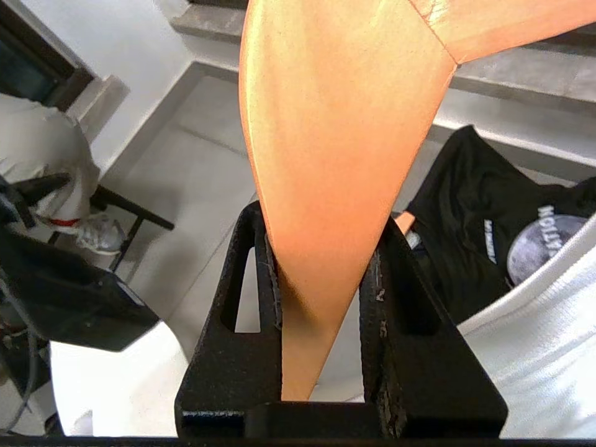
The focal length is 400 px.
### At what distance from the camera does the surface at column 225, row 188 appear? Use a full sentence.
The camera is separated from the surface at column 225, row 188 by 130.1 cm.

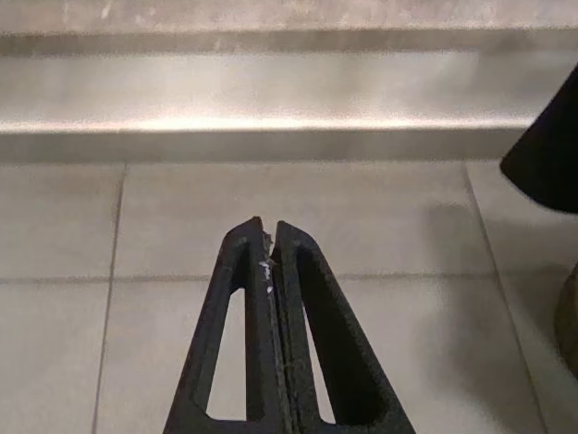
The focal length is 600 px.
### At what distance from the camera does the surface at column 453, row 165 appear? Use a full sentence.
The camera is separated from the surface at column 453, row 165 by 106.8 cm.

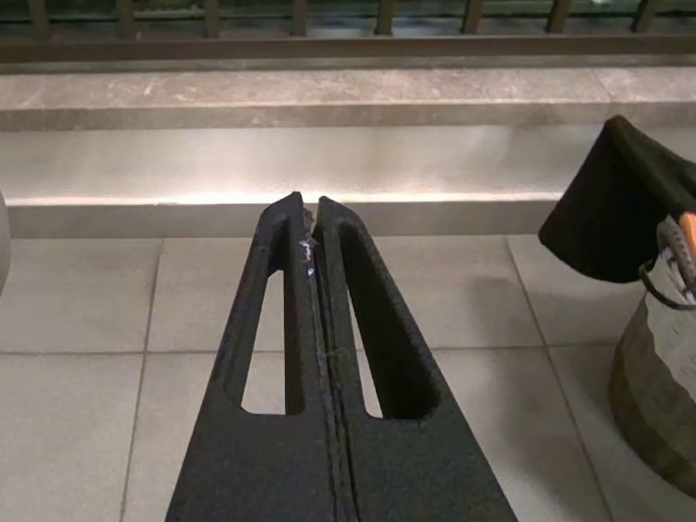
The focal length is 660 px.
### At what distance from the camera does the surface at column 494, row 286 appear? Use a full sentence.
The camera is separated from the surface at column 494, row 286 by 107.6 cm.

